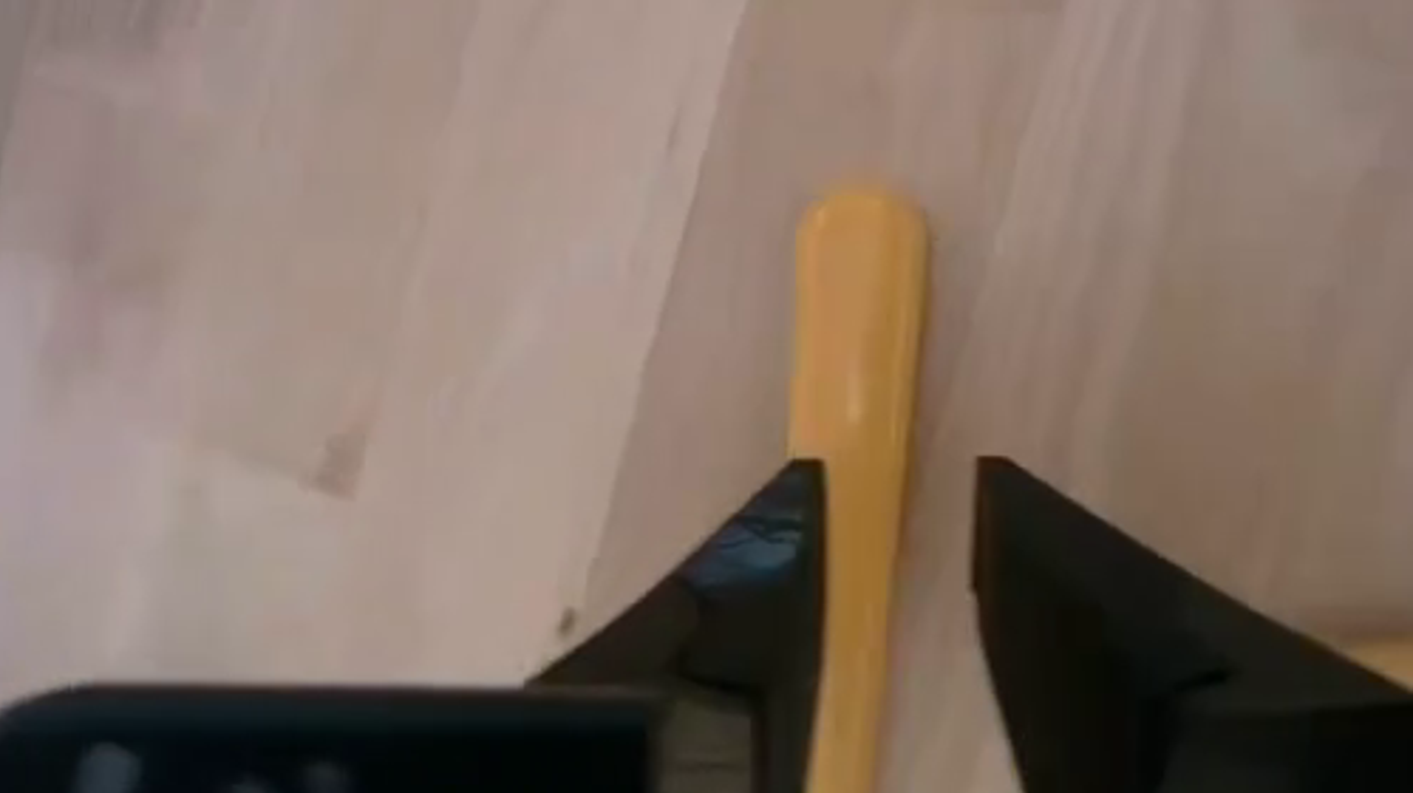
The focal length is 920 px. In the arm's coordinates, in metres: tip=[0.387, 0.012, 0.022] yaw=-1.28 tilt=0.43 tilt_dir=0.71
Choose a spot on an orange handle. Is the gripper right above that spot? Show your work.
Orange handle: at (853, 301)
Going straight down, the gripper lands at: (899, 494)
Error right in the image ~ -0.007 m
Error up in the image ~ 0.027 m
Image right, in the arm's axes = (cos(yaw), sin(yaw)) = (cos(-1.28), sin(-1.28)) = (0.287, -0.958)
Image up, in the arm's axes = (-sin(yaw), cos(yaw)) = (0.958, 0.287)
Move = error right * image right + error up * image up = -0.007 * (0.287, -0.958) + 0.027 * (0.958, 0.287) = (0.024, 0.014) m
Target = tip + move = (0.387, 0.012) + (0.024, 0.014) = (0.411, 0.026) m
Distance to move = sqrt(0.024**2 + 0.014**2) = 0.028 m
Lined up (within 0.02 m)? 0.028 >= 0.02, so no
